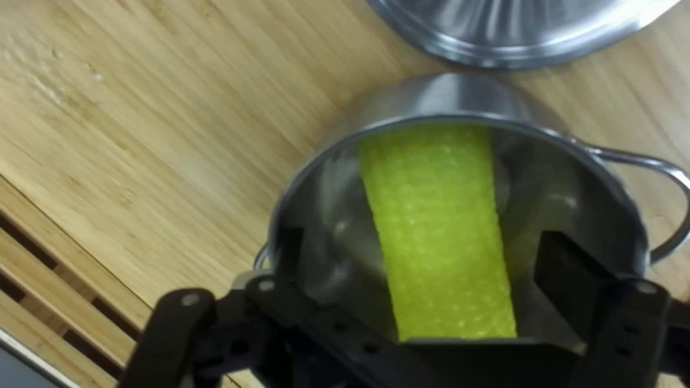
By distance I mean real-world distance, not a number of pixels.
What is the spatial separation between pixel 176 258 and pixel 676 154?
0.831ft

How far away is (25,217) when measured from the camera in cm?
26.4

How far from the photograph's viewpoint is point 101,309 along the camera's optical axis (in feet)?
0.932

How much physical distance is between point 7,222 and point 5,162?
0.036 meters

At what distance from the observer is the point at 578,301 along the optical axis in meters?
0.134

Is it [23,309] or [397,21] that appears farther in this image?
[23,309]

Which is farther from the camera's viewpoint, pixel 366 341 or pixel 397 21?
pixel 397 21

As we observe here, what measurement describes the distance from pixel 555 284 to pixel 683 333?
3.9 centimetres

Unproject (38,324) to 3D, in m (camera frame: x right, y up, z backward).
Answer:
(-0.179, -0.076, -0.251)

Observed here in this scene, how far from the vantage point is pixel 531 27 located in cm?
13.6

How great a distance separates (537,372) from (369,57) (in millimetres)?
119

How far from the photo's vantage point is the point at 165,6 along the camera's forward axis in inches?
6.69

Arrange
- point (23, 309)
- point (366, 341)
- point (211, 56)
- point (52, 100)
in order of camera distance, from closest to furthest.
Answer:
point (366, 341) → point (211, 56) → point (52, 100) → point (23, 309)

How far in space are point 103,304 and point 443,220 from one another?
0.245m

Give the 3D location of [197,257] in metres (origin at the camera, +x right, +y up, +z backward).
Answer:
(-0.089, -0.038, -0.257)

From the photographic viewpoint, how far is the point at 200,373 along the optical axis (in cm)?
10.5

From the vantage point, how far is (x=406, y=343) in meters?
0.099

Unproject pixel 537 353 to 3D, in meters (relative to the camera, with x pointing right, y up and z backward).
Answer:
(0.041, -0.034, -0.092)

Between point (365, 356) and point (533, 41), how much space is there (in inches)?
4.42

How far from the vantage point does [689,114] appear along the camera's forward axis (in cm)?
14.6

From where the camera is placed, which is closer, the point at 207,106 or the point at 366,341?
the point at 366,341

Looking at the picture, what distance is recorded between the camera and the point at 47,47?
0.196 metres

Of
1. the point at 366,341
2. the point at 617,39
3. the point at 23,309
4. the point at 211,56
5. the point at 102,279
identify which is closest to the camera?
the point at 366,341
